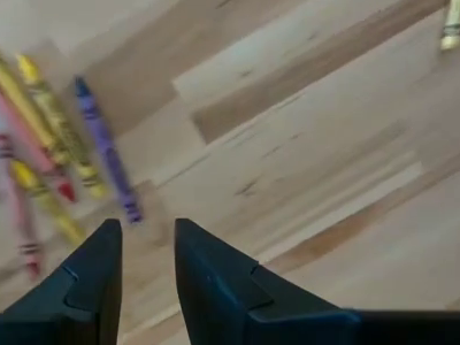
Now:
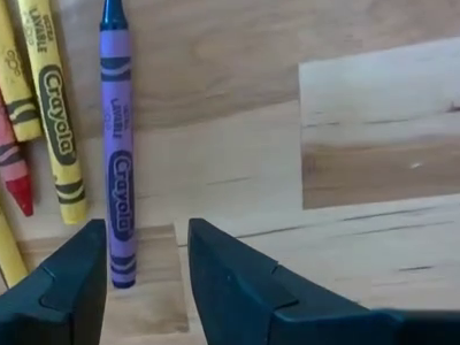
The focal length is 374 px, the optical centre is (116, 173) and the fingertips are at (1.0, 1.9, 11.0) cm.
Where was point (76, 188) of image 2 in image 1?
[94, 177]
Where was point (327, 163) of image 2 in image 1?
[206, 117]
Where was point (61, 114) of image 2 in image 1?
[76, 143]
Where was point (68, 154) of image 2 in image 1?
[85, 161]
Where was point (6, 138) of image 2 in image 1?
[50, 165]
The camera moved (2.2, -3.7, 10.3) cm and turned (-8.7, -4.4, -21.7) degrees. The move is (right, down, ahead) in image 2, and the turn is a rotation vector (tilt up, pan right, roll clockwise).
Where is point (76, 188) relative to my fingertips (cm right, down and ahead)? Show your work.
Same point in image 1: (94, 177)
Lens distortion: small
With the camera's turn undone = (94, 177) rotated by (8.7, 4.4, 21.7) degrees = (133, 118)
Shift in y = 118 − 188 = -70 px
Pixels from centre = 118 − 173 = -55 px
Depth = (focal length × move down − pixels from centre × move ahead) ÷ shift = (374 × (-3.7) − (-55) × 10.3) ÷ (-70) = (-1383.8 − (-566.5)) ÷ (-70) = -817.3 ÷ (-70) = 11.7 cm
Right of the camera = (x − centre x) × depth ÷ focal length = (76 − 116) × 11.7 ÷ 374 = -1.3 cm
Down from the camera = (y − centre y) × depth ÷ focal length = (188 − 173) × 11.7 ÷ 374 = 0.5 cm
From the fingertips = (right, down, depth) − fingertips = (-1.3, 0.5, 11.7) − (1.0, 1.9, 11.0) = (-2.3, -1.4, 0.7) cm
If I closed now, would that point be between the fingertips? maybe
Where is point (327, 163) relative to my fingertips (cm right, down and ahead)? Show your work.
Same point in image 1: (206, 117)
Lens distortion: small
With the camera's turn undone = (206, 117) rotated by (8.7, 4.4, 21.7) degrees = (266, 102)
Shift in x = 266 − 327 = -61 px
Pixels from centre = 266 − 116 = 150 px
Depth = (focal length × move right − pixels from centre × move ahead) ÷ shift = (374 × 2.2 − 150 × 10.3) ÷ (-61) = (822.8 − 1545) ÷ (-61) = -722.2 ÷ (-61) = 11.8 cm
Right of the camera = (x − centre x) × depth ÷ focal length = (327 − 116) × 11.8 ÷ 374 = 6.7 cm
Down from the camera = (y − centre y) × depth ÷ focal length = (163 − 173) × 11.8 ÷ 374 = -0.3 cm
From the fingertips = (right, down, depth) − fingertips = (6.7, -0.3, 11.8) − (1.0, 1.9, 11.0) = (5.7, -2.2, 0.8) cm
If I closed now, would that point be between the fingertips? no
